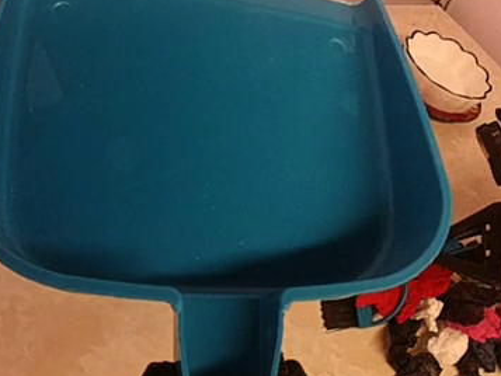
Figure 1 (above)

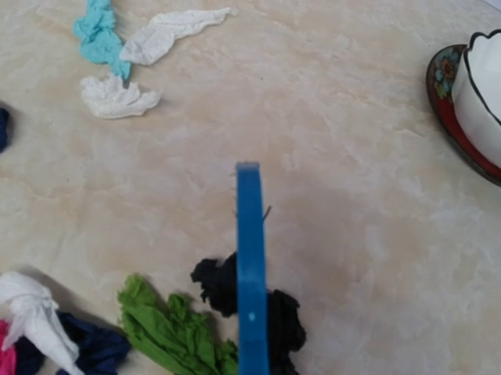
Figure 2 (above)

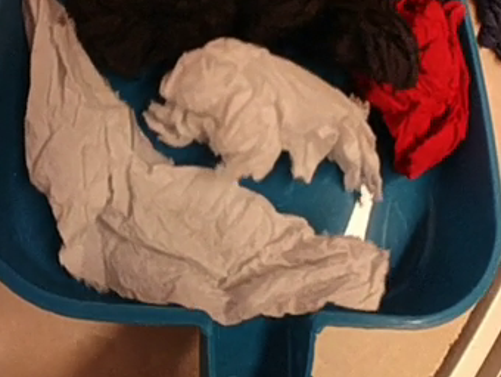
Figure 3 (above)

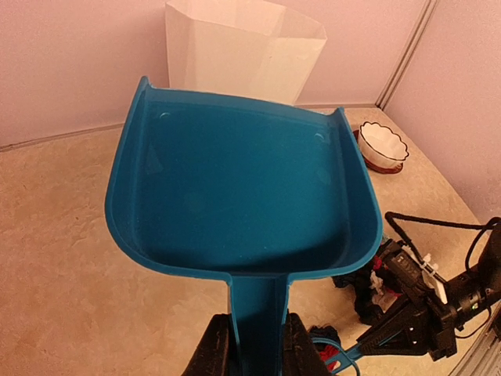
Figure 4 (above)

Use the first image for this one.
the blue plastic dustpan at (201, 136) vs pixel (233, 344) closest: pixel (233, 344)
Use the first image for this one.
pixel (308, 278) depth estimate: 121 mm
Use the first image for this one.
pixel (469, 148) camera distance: 630 mm
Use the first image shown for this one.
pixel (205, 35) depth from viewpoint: 140 mm
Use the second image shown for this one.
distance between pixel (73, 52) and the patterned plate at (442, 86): 307 mm
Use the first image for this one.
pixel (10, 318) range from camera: 344 mm
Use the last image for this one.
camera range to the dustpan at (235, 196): 127 mm
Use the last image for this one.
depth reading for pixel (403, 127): 867 mm
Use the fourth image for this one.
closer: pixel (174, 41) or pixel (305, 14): pixel (174, 41)
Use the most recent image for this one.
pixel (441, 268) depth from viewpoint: 464 mm
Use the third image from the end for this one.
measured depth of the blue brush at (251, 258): 110 mm
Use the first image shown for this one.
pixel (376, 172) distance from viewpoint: 138 mm
